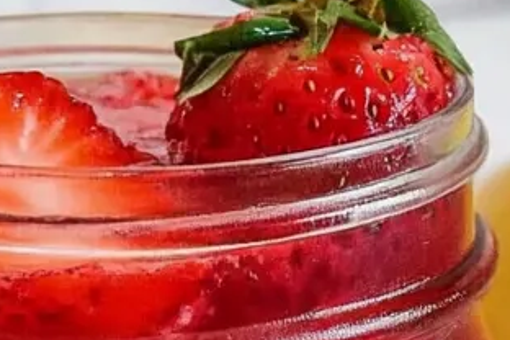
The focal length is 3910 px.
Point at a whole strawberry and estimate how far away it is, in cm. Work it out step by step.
Position in the image: (306, 56)
Edge pixels: (180, 72), (451, 40)
Size in the image = √((451 - 180)² + (72 - 40)²) = 273 px
Physical size ≈ 2.7 cm
Depth = focal length × physical size / size in the image = 3910 × 2.7 / 273 = 38.7 cm
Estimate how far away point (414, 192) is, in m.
0.391
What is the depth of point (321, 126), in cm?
38.4
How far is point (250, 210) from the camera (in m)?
0.380
